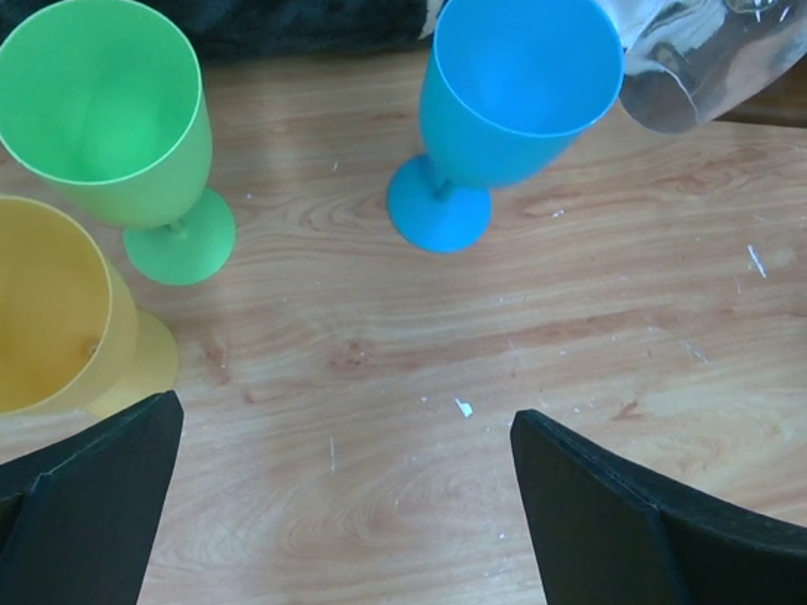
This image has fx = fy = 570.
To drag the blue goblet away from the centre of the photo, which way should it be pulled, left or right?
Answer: Right
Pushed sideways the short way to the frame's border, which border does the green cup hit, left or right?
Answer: Left
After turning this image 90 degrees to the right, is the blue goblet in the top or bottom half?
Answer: Bottom
